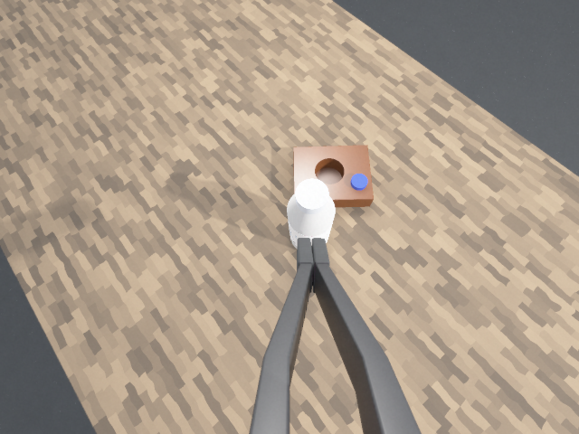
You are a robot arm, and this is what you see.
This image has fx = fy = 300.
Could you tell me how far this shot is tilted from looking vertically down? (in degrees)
~20 degrees.
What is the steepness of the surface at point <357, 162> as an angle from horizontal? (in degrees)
~0 degrees.
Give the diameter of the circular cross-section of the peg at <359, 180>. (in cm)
~2.1 centimetres.
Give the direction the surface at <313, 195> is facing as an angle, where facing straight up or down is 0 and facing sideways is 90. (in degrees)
~0 degrees.
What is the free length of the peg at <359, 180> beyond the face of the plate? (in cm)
~0.7 centimetres.
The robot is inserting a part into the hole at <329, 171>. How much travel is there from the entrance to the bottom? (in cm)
~2.4 centimetres.
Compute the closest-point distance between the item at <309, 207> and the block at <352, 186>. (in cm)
~1.3 centimetres.
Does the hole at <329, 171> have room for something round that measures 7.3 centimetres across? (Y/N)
N.
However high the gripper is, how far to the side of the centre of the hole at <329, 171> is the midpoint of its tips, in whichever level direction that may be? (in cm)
~15.2 centimetres.
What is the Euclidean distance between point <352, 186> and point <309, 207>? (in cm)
~13.5 centimetres.
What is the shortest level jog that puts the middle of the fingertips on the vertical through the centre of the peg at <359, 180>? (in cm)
~14.7 centimetres.
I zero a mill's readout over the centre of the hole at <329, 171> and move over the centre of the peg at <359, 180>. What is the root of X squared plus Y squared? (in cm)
~4.0 centimetres.
